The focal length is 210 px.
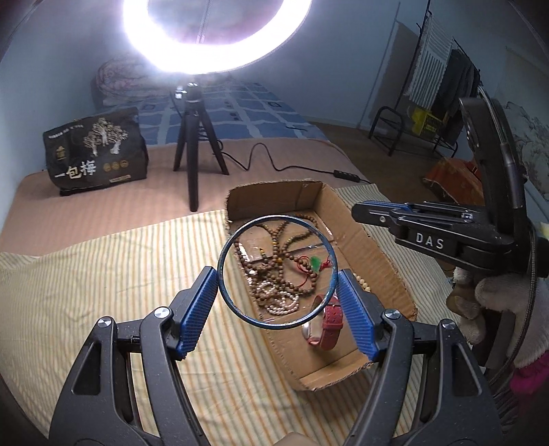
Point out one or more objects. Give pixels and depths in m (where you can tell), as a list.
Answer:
- cardboard box (275, 192): 0.318 m
- striped cloth (103, 274): 0.209 m
- red-strap watch (329, 319): 0.176 m
- thin blue bangle (279, 219)
- black printed bag (96, 154)

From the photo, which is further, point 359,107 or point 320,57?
point 359,107

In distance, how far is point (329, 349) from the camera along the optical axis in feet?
0.56

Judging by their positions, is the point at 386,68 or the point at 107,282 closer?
the point at 107,282

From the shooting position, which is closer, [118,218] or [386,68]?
[118,218]

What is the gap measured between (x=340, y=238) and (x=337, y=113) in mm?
1835

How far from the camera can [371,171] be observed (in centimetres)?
132.2

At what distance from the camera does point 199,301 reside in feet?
0.29

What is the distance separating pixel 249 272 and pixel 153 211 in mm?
195

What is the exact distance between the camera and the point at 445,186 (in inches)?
46.96

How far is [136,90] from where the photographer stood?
0.71m

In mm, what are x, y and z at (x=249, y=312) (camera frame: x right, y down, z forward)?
(-30, 112, 229)

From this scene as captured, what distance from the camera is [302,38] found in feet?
3.84

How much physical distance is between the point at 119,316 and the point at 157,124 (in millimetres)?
603

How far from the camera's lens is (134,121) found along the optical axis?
28.5 cm

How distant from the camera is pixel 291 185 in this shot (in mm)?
321

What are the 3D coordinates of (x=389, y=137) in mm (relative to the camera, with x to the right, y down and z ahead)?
(1275, -885, 1993)

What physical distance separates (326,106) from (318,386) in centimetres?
197.9
